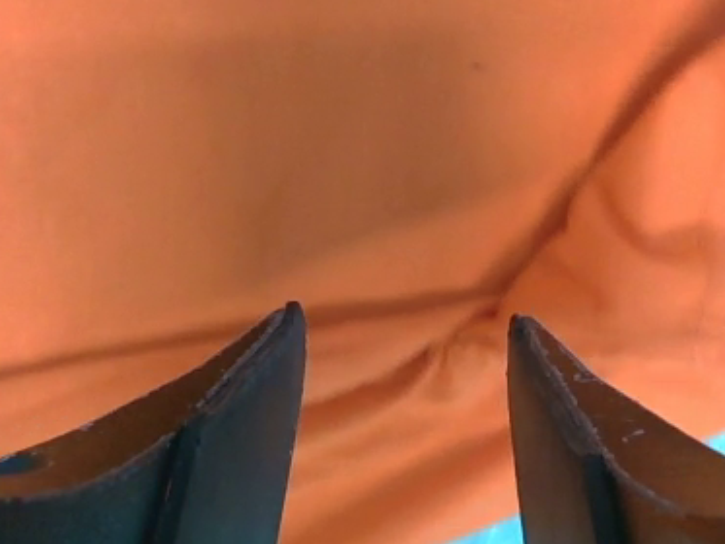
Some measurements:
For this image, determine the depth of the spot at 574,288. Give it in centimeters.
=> Around 21.0 centimeters.
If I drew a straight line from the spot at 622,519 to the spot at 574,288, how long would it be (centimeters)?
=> Around 15.3 centimeters.
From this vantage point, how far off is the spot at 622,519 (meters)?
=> Around 0.062 meters.
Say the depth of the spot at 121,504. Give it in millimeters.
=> Around 69 millimeters.
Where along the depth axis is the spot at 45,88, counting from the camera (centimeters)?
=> Around 13.9 centimeters.
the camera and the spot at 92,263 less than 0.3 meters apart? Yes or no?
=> Yes.
